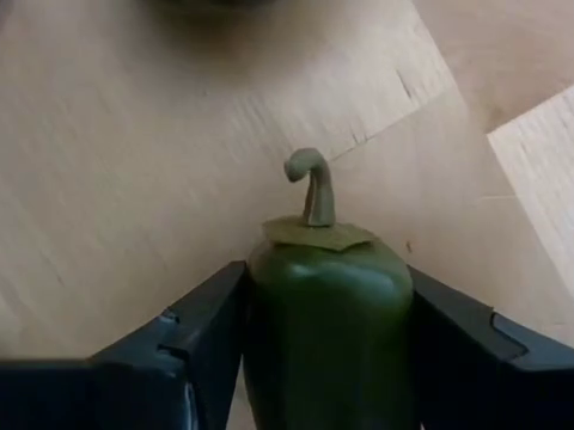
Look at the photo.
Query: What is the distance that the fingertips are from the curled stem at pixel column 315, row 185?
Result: Looks like 0.030 metres.
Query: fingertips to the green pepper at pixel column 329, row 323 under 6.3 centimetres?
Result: Yes
